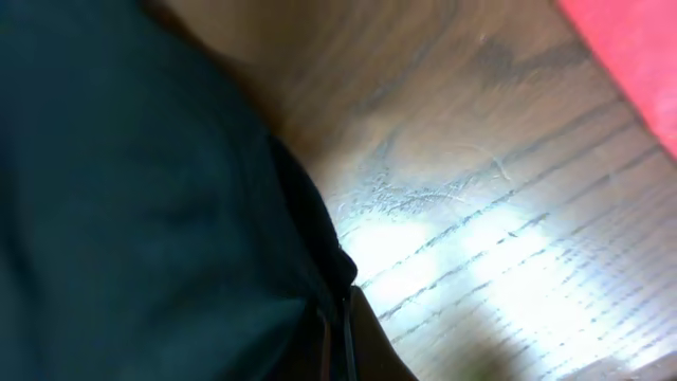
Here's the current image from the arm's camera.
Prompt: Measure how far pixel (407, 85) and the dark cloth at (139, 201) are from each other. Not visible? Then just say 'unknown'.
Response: 5.8 inches or so.

